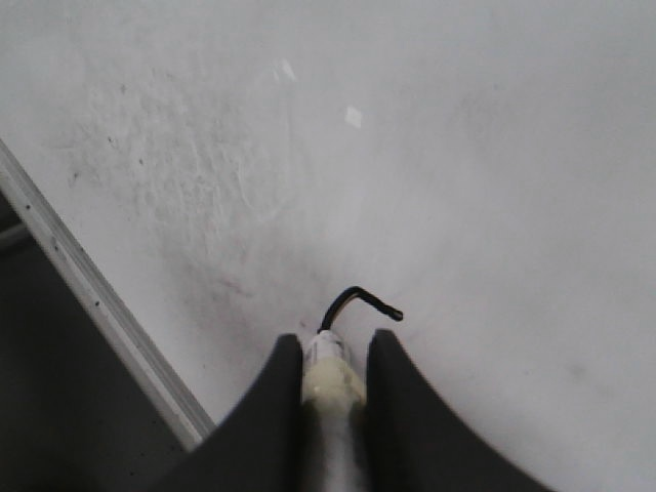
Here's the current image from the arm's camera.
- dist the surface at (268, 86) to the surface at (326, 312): 4 inches
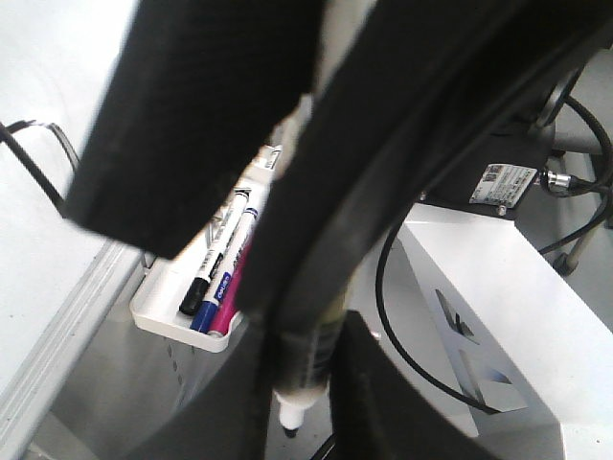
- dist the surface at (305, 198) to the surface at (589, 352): 16 inches
